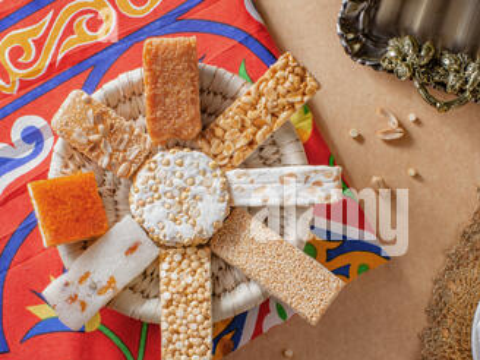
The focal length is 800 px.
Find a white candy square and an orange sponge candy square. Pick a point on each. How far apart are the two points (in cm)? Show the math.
White candy square: pixel (101, 272), depth ≈ 62.3 cm
Orange sponge candy square: pixel (68, 208), depth ≈ 60.6 cm
Offset in the image plane ≈ 5.4 cm
Depth offset = 62.3 − 60.6 = 1.7 cm
Distance = √(offset in the image plane² + depth offset²) = √(5.4² + 1.7²) = 5.7 cm
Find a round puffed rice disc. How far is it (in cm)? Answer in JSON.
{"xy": [180, 198], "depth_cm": 63.1}
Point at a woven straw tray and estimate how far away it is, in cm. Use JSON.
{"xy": [119, 190], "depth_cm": 64.0}
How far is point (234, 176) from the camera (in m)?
0.64
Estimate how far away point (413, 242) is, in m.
0.74
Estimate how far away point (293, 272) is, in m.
0.65
